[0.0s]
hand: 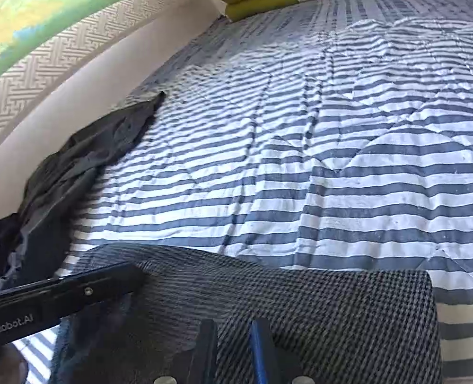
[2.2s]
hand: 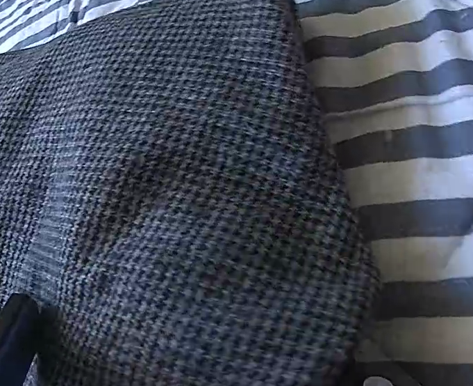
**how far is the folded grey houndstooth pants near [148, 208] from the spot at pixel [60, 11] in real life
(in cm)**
22.5 centimeters.

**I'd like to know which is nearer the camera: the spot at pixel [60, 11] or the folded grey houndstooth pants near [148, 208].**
The folded grey houndstooth pants near [148, 208].

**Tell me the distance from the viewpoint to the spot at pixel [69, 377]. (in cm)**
8.9 centimeters.

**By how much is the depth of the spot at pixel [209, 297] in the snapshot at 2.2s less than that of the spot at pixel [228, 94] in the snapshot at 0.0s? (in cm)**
39.4 centimeters.

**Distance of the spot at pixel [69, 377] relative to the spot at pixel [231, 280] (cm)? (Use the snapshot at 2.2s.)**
4.6 centimeters.

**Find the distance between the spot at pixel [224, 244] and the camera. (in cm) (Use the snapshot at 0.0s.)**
23.6 centimeters.

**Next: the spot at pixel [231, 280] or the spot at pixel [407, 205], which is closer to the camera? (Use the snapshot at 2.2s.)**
The spot at pixel [231, 280].

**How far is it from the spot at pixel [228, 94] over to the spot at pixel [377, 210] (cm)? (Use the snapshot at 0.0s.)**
35.8 centimeters.

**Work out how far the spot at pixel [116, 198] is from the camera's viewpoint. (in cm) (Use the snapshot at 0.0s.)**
39.4 centimeters.

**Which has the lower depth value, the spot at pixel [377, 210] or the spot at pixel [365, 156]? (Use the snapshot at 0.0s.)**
The spot at pixel [377, 210].

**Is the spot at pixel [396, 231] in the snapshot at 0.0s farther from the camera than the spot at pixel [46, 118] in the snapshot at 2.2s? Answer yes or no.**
Yes.

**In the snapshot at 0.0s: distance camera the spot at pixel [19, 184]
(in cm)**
62.9 centimeters.

